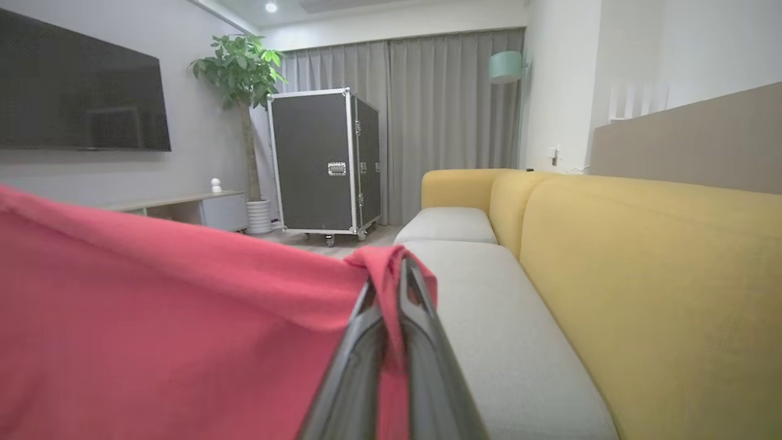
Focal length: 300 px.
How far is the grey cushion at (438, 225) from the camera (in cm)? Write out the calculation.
Real size ≈ 51.8 cm
Endpoints: (406, 225), (490, 225)
Size in pixels = 490 − 406 = 84 px
Depth = focal length × real size ÷ size in pixels = 300 × 51.8 ÷ 84 = 185.0 cm
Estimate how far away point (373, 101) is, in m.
3.372
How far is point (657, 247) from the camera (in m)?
0.454
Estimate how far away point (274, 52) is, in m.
2.923
